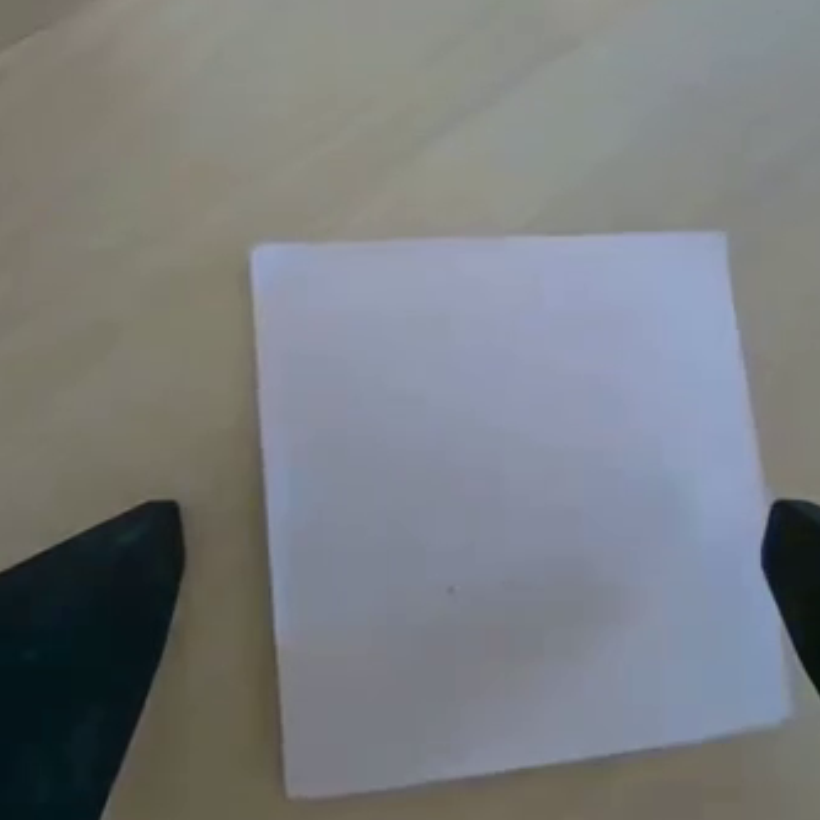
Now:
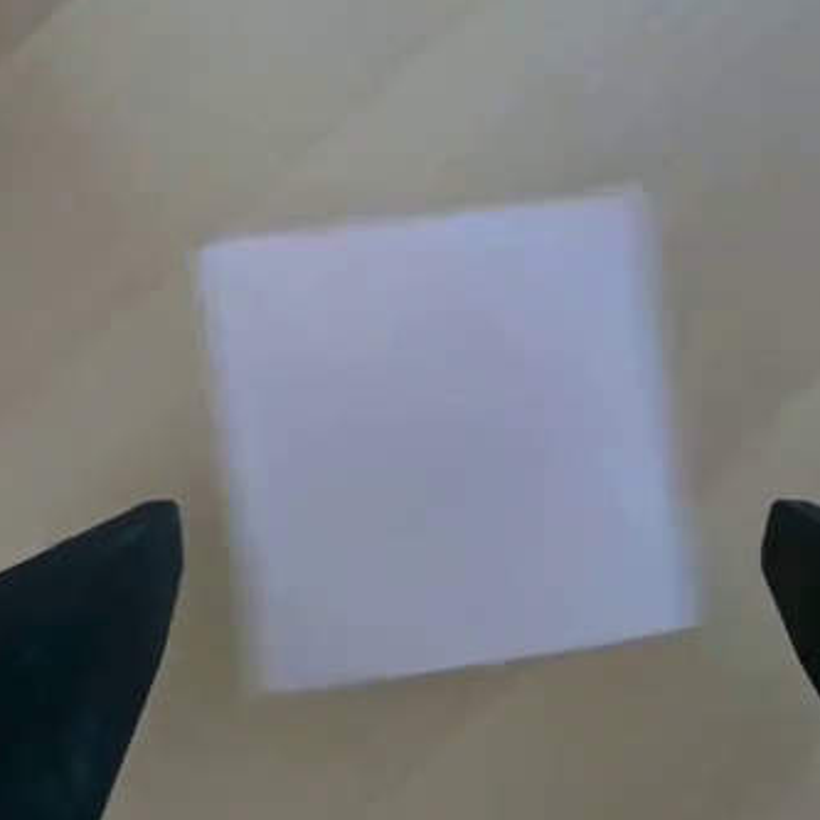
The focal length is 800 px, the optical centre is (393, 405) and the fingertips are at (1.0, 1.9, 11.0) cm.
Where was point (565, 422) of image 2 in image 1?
[649, 471]
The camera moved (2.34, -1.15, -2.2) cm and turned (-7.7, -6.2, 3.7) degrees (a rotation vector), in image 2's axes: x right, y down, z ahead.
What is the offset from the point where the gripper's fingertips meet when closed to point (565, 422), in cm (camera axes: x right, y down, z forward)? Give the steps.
Same point in image 1: (649, 471)
Lens distortion: small
Corrected for the turn = (649, 471) rotated by (7.7, 6.2, -3.7) degrees = (748, 344)
Shift in x = 748 - 565 = 183 px
Pixels from centre = 748 - 393 = 355 px
Depth = (focal length * move right - pixels from centre * move ahead) / shift = (800 * 2.34 - 355 * (-2.2)) / 183 = (1872 - (-781)) / 183 = 2653 / 183 = 14.5 cm
Right of the camera = (x - centre x) * depth / focal length = (565 - 393) * 14.5 / 800 = 3.1 cm
Down from the camera = (y - centre y) * depth / focal length = (422 - 405) * 14.5 / 800 = 0.3 cm
From the fingertips = (right, down, depth) - fingertips = (3.1, 0.3, 14.5) - (1.0, 1.9, 11.0) = (2.1, -1.6, 3.5) cm
Is that point where the fingertips would close? no
